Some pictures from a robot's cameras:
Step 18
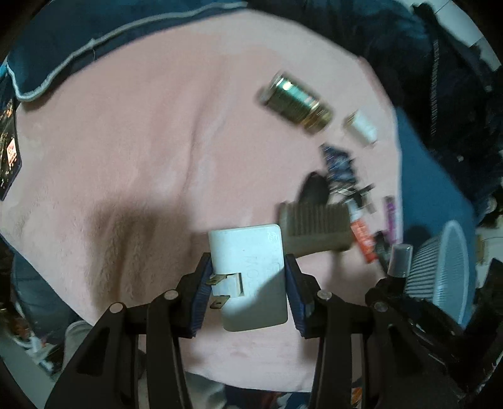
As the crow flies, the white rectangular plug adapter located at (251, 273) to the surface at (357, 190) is nineteen centimetres.
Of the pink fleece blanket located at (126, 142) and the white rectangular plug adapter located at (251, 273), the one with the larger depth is the pink fleece blanket.
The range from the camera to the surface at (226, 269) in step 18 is ten centimetres.
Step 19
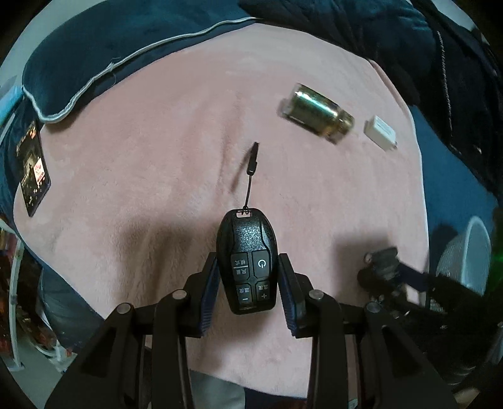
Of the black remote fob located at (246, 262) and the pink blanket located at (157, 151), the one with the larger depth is the pink blanket.
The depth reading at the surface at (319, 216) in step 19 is eighteen centimetres.
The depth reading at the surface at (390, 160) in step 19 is twenty-three centimetres.
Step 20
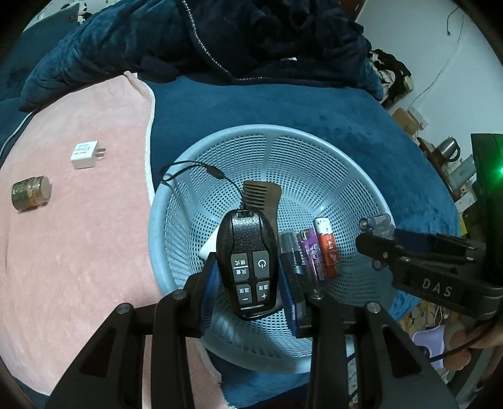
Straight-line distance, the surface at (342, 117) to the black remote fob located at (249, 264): fifty-two centimetres.
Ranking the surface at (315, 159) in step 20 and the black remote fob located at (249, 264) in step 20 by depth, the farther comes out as the surface at (315, 159) in step 20.
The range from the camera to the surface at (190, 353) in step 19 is thirteen centimetres.
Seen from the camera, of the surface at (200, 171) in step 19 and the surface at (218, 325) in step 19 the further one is the surface at (200, 171) in step 19.
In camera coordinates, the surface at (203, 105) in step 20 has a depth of thirty-five centimetres.
